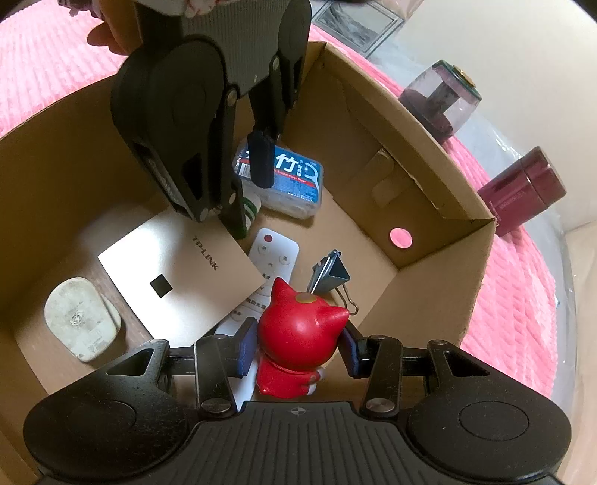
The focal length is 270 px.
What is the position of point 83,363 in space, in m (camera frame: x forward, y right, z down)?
(0.142, -0.150, 0.074)

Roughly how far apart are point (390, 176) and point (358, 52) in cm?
57.2

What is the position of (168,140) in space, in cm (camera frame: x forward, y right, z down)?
(7.8, -4.2, -3.8)

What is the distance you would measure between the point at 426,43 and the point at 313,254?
3.913ft

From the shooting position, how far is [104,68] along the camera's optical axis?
24.8 cm

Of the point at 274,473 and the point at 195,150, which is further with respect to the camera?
the point at 195,150

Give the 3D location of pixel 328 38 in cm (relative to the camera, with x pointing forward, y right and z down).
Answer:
(51.0, 7.1, -51.6)

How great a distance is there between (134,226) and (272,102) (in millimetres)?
142

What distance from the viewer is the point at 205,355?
3.20 inches

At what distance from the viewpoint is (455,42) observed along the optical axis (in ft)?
2.477

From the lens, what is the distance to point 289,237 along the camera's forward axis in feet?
0.817

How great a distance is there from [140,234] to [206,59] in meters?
0.131

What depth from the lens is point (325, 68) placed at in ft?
0.655

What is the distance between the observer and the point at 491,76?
2.472 feet

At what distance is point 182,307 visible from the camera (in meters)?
0.165

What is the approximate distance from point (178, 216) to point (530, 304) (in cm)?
59.7

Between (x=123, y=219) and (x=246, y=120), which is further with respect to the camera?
(x=246, y=120)

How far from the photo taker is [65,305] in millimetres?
122

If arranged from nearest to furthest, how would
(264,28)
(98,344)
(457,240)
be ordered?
1. (264,28)
2. (98,344)
3. (457,240)

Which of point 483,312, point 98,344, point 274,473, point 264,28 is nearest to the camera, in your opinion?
point 274,473

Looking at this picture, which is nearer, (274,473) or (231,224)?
(274,473)

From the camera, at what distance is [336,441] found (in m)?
0.047

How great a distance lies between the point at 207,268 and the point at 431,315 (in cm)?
14.9
